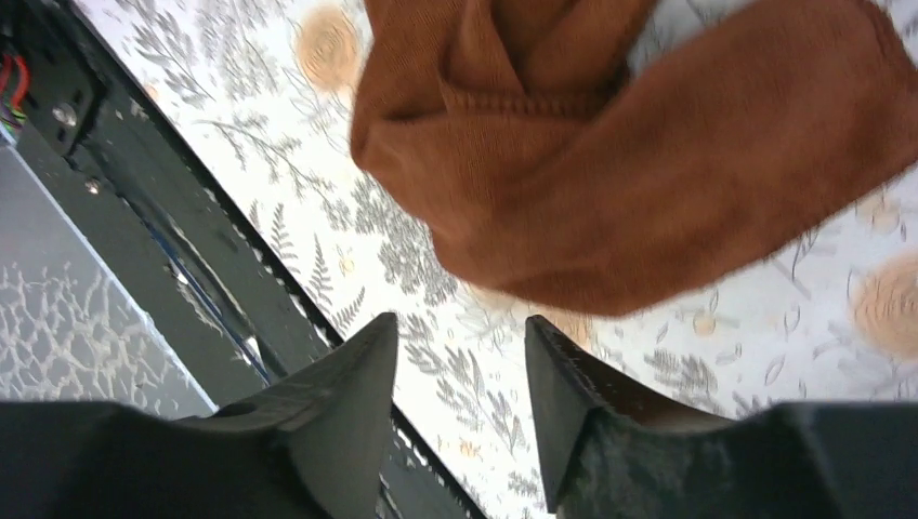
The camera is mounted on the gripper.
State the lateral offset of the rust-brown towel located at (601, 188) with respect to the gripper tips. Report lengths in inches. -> 2.1in to the right.
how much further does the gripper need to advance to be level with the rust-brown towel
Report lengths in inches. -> About 2.3in.
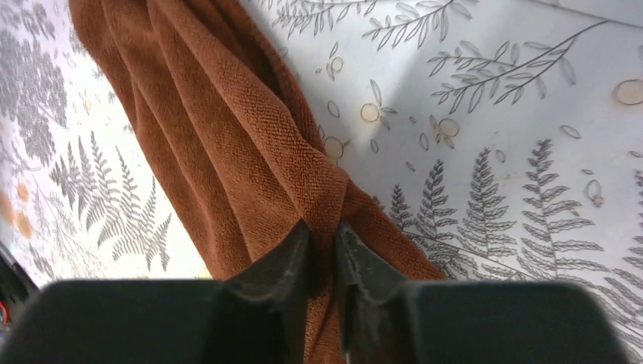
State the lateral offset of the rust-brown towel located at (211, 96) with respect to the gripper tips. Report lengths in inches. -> 2.2in to the left.
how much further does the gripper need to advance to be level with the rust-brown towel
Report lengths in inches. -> About 2.2in.
